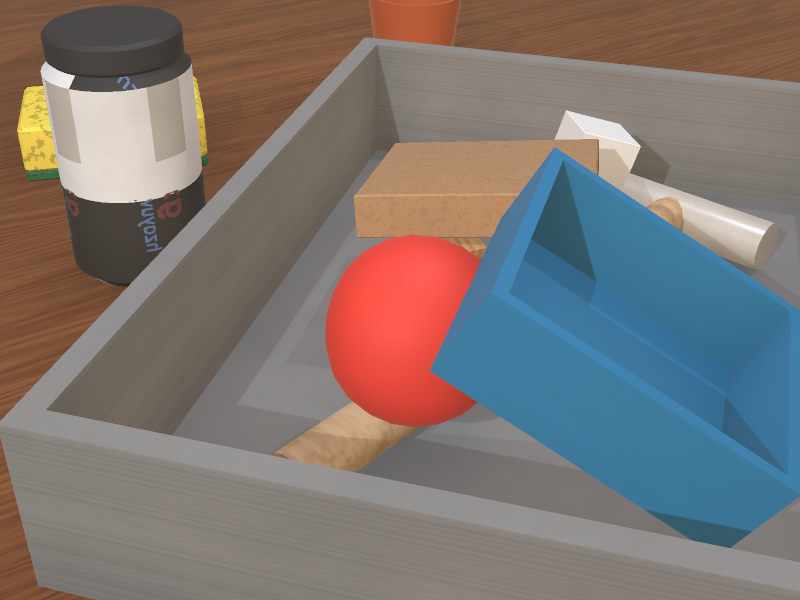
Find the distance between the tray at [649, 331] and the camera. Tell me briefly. 407mm, roughly.
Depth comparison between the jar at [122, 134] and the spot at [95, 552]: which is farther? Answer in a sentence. The jar at [122, 134] sits farther back.
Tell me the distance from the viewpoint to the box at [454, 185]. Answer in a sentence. That's 462mm.
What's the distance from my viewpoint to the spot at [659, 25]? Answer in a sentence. It's roughly 924mm from the lens.
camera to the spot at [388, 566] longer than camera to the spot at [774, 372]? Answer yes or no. no
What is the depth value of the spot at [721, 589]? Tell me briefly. Somewhere near 286mm.
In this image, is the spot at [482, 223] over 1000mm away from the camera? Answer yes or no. no
